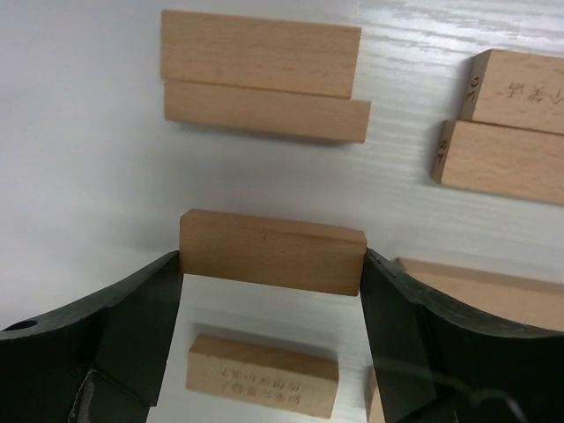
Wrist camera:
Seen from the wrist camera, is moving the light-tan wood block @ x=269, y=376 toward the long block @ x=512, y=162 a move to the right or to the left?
Right.

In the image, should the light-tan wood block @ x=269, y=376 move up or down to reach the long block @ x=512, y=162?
Up.

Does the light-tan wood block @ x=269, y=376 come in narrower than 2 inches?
Yes.

